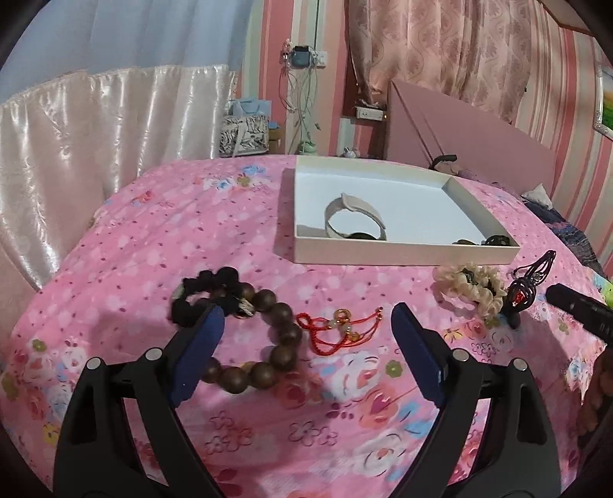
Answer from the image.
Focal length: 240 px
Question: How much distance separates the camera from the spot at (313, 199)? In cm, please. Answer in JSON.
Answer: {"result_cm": 33.8}

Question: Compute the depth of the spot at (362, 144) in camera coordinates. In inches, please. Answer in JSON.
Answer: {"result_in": 47.4}

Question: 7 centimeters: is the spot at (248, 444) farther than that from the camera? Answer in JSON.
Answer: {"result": true}

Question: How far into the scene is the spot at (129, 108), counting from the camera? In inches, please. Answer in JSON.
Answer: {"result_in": 11.3}

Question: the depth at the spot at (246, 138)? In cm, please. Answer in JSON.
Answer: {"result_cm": 75.0}

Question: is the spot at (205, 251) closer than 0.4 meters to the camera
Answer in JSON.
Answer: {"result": true}

